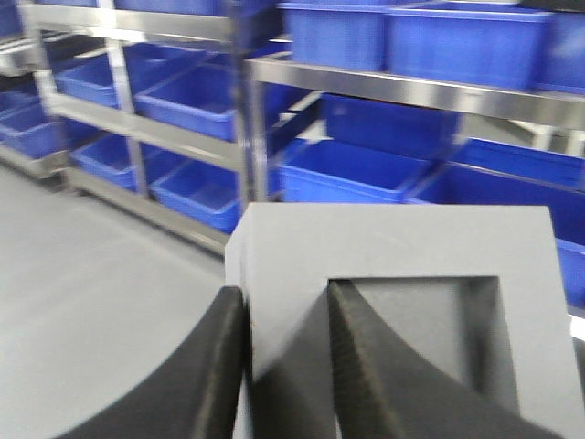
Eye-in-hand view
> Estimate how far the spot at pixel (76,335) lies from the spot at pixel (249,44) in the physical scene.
1.12 m
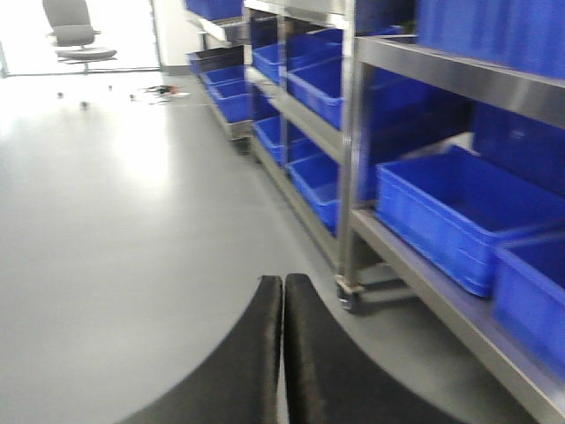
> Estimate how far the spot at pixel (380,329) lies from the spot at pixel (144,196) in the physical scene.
1.45 m
